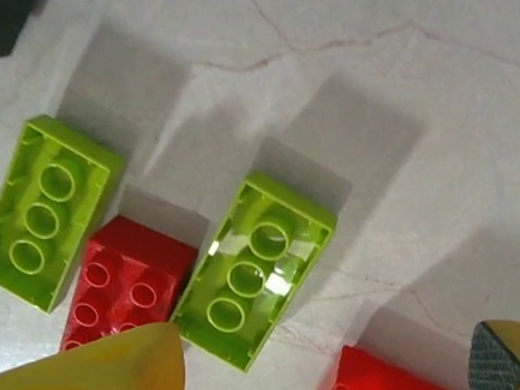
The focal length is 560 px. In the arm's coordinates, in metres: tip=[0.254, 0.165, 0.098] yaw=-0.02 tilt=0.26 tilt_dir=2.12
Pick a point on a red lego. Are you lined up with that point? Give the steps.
Red lego: at (134, 274)
Where the gripper would land: (363, 189)
Gap right in the picture ~ -0.072 m
Gap up in the picture ~ -0.025 m
Picture right, in the arm's axes = (cos(yaw), sin(yaw)) = (cos(-0.02), sin(-0.02)) = (1.000, -0.020)
Picture up, in the arm's axes = (-sin(yaw), cos(yaw)) = (0.020, 1.000)
Move = gap right * picture right + gap up * picture up = -0.072 * (1.000, -0.020) + (-0.025) * (0.020, 1.000) = (-0.072, -0.024) m
New position = tip + move = (0.254, 0.165) + (-0.072, -0.024) = (0.182, 0.141) m
Length of the move = sqrt((-0.072)**2 + (-0.024)**2) = 0.076 m
Lined up (within 0.02 m)? 0.076 >= 0.02, so no
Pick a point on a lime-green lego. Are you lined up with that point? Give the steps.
Lime-green lego: at (62, 175)
Where the gripper would land: (363, 189)
Gap right in the picture ~ -0.099 m
Gap up in the picture ~ 0.003 m
Picture right, in the arm's axes = (cos(yaw), sin(yaw)) = (cos(-0.02), sin(-0.02)) = (1.000, -0.020)
Picture up, in the arm's axes = (-sin(yaw), cos(yaw)) = (0.020, 1.000)
Move = gap right * picture right + gap up * picture up = -0.099 * (1.000, -0.020) + 0.003 * (0.020, 1.000) = (-0.099, 0.005) m
New position = tip + move = (0.254, 0.165) + (-0.099, 0.005) = (0.155, 0.170) m
Length of the move = sqrt((-0.099)**2 + 0.005**2) = 0.099 m
Lined up (within 0.02 m)? 0.099 >= 0.02, so no
